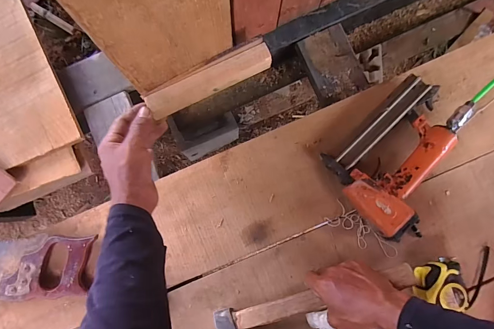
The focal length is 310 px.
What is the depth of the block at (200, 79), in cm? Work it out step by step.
Edges: (149, 108), (269, 51)
Real span ≈ 18.0 cm
Span in the image = sqrt((269 - 149)^2 + (108 - 51)^2) = 133 px
Depth = focal length * real span / span in the image = 310 * 18.0 / 133 = 42.0 cm
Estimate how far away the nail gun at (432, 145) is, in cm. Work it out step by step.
Edges: (439, 85), (376, 232)
Real span ≈ 26.2 cm
Span in the image = sqrt((439 - 376)^2 + (232 - 85)^2) = 160 px
Depth = focal length * real span / span in the image = 310 * 26.2 / 160 = 50.8 cm
